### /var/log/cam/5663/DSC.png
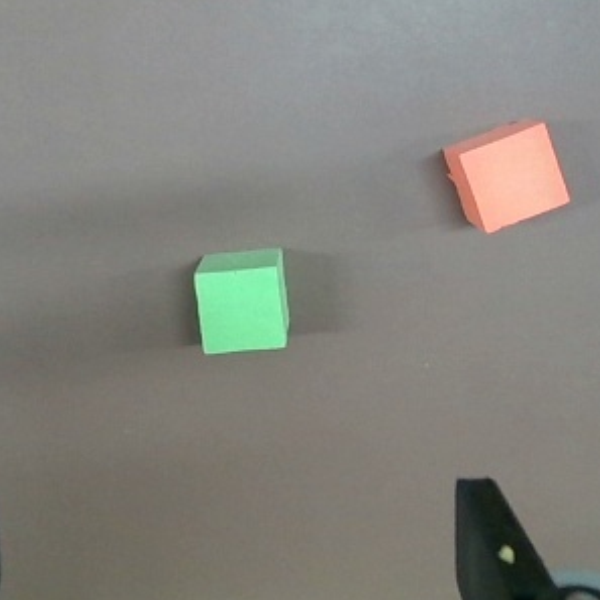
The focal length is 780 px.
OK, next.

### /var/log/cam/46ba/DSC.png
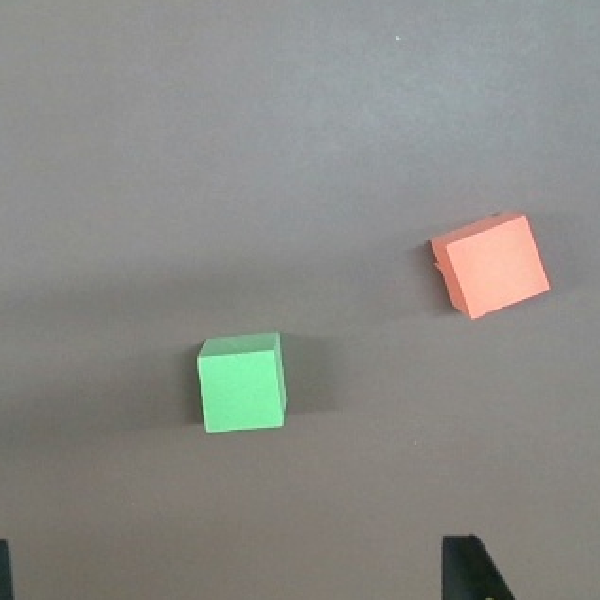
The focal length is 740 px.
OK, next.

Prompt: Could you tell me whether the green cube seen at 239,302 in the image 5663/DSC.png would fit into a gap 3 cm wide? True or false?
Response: False.

